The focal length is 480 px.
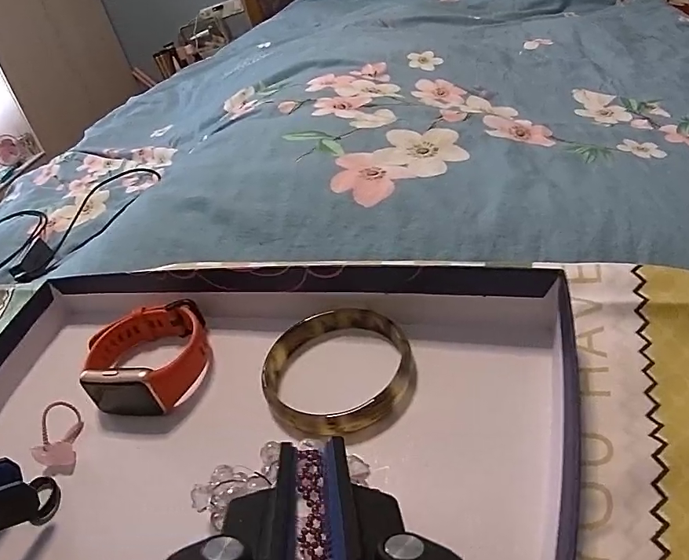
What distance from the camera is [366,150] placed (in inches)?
19.07

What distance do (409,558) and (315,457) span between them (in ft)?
0.150

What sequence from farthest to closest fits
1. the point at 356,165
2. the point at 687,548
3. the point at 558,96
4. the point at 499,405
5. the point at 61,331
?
the point at 558,96, the point at 356,165, the point at 61,331, the point at 499,405, the point at 687,548

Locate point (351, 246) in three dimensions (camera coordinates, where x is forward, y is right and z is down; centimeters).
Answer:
(40.1, 0.6, -2.8)

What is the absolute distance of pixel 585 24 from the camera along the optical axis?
0.903 metres

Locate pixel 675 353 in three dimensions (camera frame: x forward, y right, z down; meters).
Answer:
(0.159, 0.134, 0.024)

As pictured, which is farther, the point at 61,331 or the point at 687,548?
the point at 61,331

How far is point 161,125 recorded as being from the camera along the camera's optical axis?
102.3 cm

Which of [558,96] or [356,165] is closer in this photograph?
[356,165]

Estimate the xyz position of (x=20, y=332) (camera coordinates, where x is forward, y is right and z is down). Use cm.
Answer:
(25.2, -20.2, 2.8)

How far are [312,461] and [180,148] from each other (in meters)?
0.842

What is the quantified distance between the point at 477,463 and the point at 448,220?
265mm

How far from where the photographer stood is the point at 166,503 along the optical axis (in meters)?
0.164

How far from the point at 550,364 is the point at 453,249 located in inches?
7.95

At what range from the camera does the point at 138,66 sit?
2537 millimetres

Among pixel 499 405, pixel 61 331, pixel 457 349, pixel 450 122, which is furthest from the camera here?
pixel 450 122

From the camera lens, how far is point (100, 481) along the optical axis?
0.177 metres

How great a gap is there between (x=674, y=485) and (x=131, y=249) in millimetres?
495

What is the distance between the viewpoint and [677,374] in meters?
0.153

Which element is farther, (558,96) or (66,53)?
(66,53)

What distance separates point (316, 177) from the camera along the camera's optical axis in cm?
45.7

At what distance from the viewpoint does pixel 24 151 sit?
2040mm

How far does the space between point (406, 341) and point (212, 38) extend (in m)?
2.510
